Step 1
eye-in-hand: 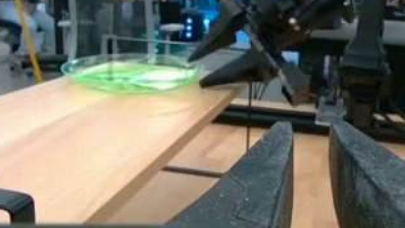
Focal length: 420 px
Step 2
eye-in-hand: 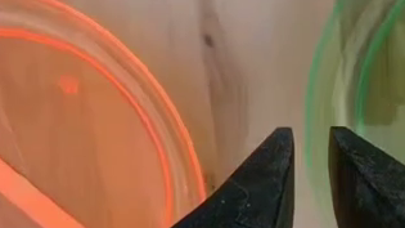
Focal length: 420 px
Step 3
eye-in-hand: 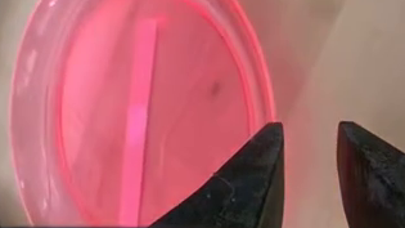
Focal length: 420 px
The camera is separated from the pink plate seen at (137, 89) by twenty centimetres.
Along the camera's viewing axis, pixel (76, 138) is twenty-three centimetres out.
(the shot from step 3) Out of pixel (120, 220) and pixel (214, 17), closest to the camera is pixel (214, 17).
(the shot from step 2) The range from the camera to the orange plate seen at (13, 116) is seventeen centimetres.
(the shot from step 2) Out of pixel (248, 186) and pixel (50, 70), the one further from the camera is pixel (50, 70).
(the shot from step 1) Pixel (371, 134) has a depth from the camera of seventy-four centimetres.
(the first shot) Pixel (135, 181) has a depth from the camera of twenty-seven centimetres.
